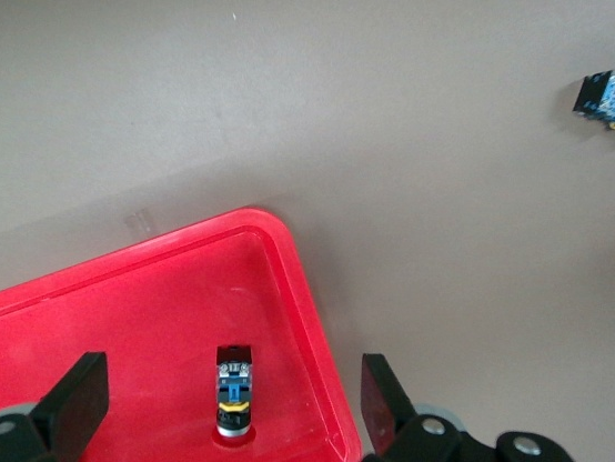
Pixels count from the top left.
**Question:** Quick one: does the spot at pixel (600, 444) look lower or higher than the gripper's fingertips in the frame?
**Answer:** lower

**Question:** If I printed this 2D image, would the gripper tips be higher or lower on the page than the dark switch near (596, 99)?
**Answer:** lower

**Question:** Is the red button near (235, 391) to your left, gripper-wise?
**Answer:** yep

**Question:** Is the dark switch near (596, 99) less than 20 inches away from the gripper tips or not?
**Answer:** yep

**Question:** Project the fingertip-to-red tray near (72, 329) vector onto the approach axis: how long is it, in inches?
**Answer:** 7.6 inches

